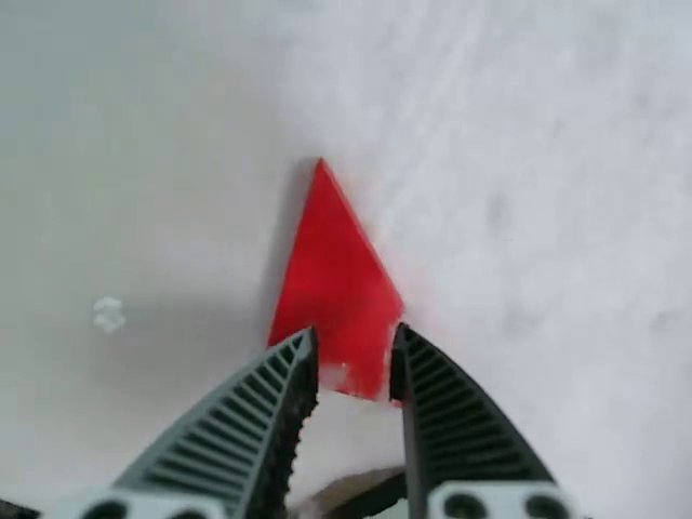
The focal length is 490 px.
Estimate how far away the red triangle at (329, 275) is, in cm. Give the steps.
Physical size: about 3.4 cm
Opposite edges: (287, 265), (398, 292)
Size in pixels = sqrt((398 - 287)^2 + (292 - 265)^2) = 114 px
Depth = focal length * physical size / size in pixels = 490 * 3.4 / 114 = 14.6 cm
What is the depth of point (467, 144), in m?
0.13
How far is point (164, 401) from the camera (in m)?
0.16
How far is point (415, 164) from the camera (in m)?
0.13
